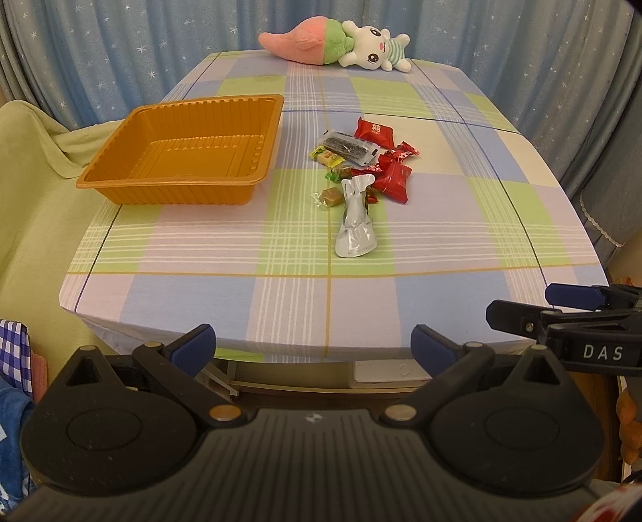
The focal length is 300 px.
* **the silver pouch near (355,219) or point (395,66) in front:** the silver pouch near (355,219)
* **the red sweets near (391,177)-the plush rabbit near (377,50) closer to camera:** the red sweets
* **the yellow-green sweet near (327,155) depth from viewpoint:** 41.4 cm
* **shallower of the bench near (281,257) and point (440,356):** point (440,356)
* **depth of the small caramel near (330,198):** 36.4 cm
